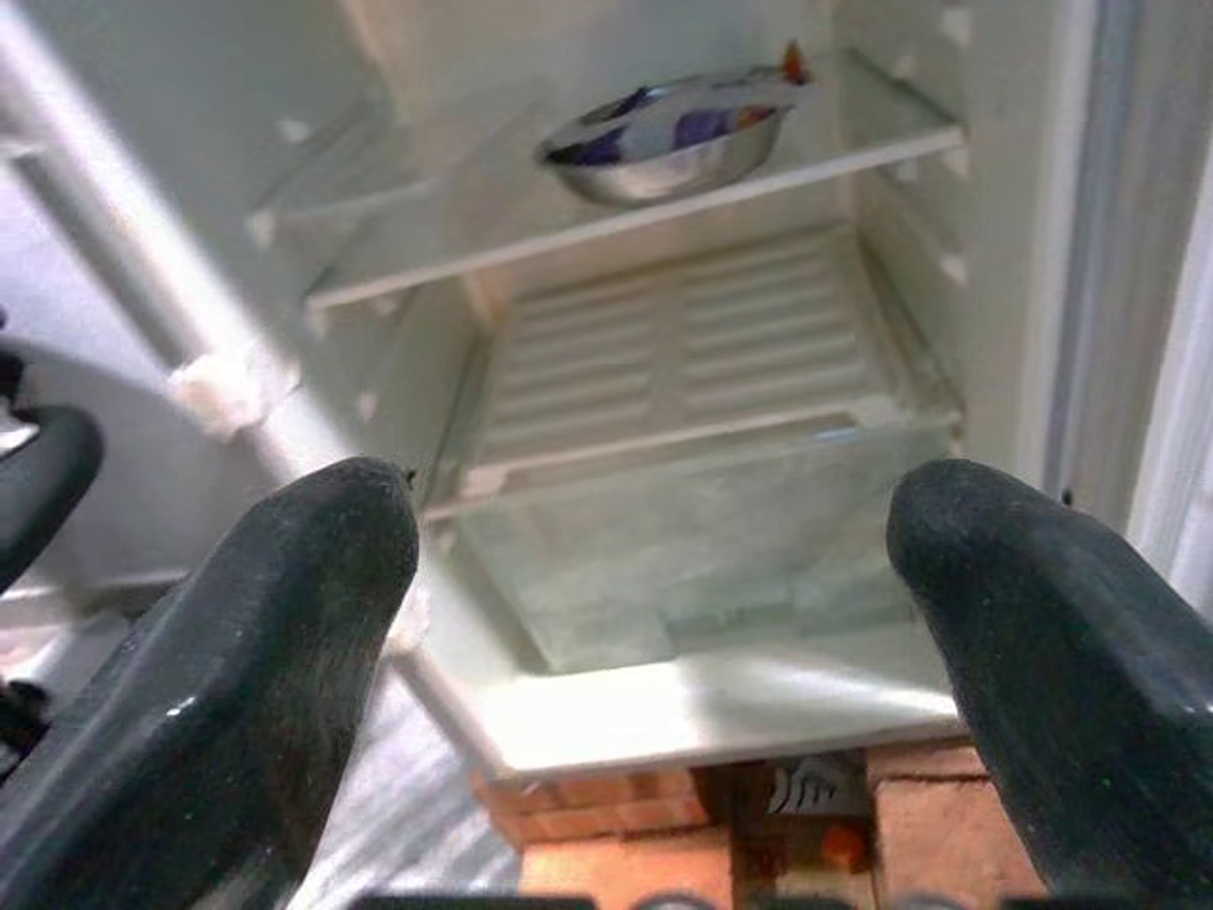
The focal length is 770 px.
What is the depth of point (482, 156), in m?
0.449
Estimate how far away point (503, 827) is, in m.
0.766
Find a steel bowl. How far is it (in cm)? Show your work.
Position in the image: (660, 179)
Endpoints: (559, 179), (771, 148)
Apparent size = sqrt((771 - 559)**2 + (179 - 148)**2) = 214 px
Actual size ~ 11.9 cm
Distance from the camera = focal length * actual size / apparent size = 770 * 11.9 / 214 = 42.8 cm
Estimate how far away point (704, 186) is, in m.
0.413
